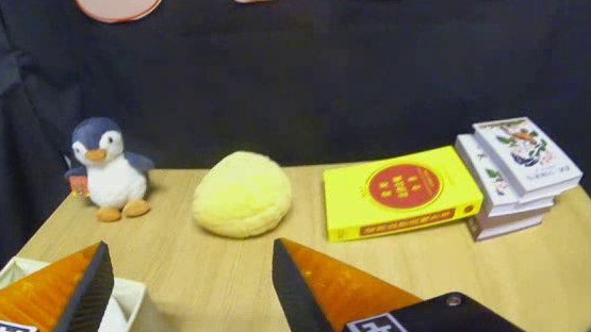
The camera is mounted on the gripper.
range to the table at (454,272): 18.5 inches
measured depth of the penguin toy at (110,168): 21.7 inches
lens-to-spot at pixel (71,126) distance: 31.6 inches
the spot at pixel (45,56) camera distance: 27.2 inches
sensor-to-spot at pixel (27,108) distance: 28.5 inches
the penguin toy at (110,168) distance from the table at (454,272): 23.8 inches
